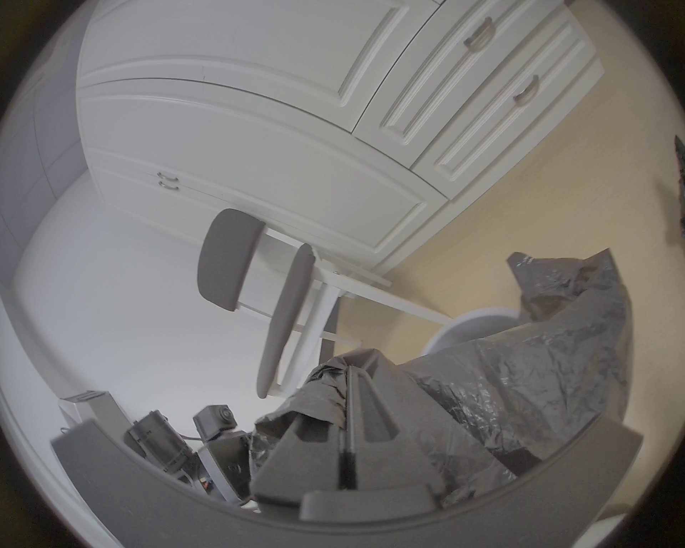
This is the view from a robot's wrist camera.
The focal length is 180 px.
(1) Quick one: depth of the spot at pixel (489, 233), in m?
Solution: 0.437
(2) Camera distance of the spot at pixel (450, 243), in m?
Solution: 0.574
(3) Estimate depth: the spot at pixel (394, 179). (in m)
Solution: 0.497
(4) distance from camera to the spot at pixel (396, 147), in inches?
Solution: 16.1
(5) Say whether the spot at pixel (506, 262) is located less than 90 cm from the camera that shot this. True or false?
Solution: true
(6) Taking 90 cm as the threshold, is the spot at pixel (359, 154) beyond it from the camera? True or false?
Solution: false
